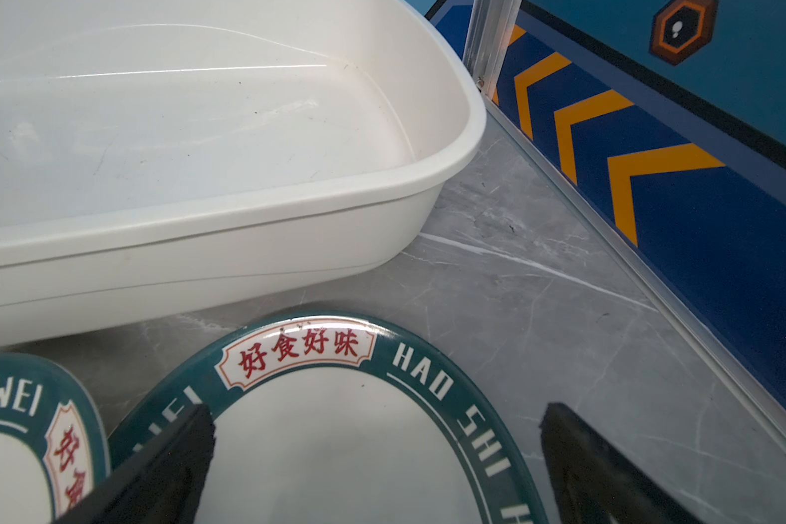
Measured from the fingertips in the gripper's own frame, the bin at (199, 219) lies 2.3 inches to the left, 1.5 inches up and 1.8 inches forward.
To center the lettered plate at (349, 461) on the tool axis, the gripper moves 0.4 inches to the left and 2.7 inches down.
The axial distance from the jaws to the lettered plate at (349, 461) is 1.2 inches.
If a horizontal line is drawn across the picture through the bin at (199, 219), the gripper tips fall below it.
